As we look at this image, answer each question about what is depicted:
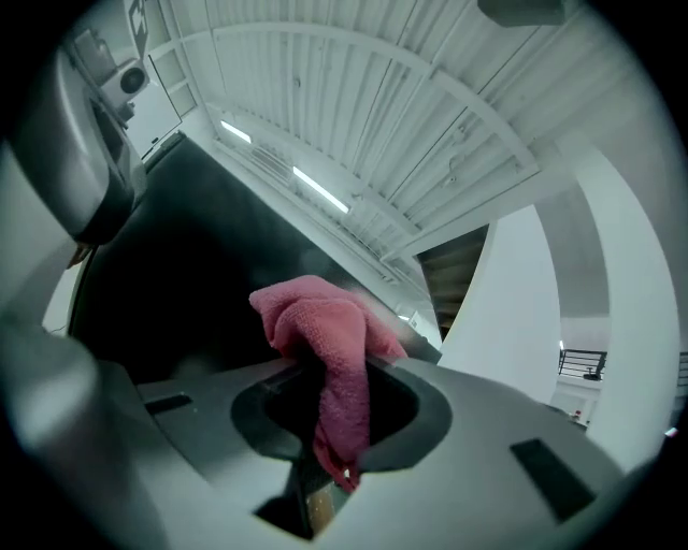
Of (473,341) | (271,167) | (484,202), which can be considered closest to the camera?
(473,341)

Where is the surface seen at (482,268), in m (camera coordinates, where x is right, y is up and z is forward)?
(1.060, 0.035, 1.004)

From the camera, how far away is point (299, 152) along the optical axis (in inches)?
88.37

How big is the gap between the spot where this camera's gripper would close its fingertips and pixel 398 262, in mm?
3278

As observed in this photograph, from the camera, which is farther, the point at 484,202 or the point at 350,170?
the point at 350,170

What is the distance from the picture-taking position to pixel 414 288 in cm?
335.9

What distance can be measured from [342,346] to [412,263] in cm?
297.4

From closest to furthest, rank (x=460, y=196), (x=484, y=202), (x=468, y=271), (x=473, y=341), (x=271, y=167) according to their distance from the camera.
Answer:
(x=473, y=341), (x=484, y=202), (x=460, y=196), (x=468, y=271), (x=271, y=167)

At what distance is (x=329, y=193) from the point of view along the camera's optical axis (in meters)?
2.447

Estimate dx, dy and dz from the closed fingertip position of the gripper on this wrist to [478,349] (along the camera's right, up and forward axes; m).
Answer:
(0.953, -0.479, 0.756)

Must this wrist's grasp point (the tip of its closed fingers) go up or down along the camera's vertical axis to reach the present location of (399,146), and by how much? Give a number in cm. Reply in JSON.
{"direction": "up", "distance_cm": 146.5}

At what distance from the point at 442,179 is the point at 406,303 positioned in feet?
9.997

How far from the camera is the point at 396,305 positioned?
150.84 inches

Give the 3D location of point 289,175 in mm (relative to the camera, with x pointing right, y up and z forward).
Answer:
(-1077, 2015, 2996)

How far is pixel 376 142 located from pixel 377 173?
446 millimetres

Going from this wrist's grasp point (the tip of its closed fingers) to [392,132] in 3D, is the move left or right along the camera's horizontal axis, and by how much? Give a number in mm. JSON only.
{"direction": "right", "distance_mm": 561}

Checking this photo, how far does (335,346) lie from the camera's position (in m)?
0.086

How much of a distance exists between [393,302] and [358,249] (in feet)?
5.171

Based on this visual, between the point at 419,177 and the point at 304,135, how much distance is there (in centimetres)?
191.5

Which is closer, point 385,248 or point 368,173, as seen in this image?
point 368,173

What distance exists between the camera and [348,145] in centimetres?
188.1

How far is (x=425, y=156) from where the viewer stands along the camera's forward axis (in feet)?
4.602

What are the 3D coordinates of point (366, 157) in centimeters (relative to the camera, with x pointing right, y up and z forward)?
(32.5, 154.6, 189.8)

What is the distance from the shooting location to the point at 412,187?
184.8 centimetres

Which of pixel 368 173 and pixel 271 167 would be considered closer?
pixel 368 173

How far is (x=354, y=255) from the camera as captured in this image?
12.418ft

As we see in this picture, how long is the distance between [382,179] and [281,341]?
245.6cm
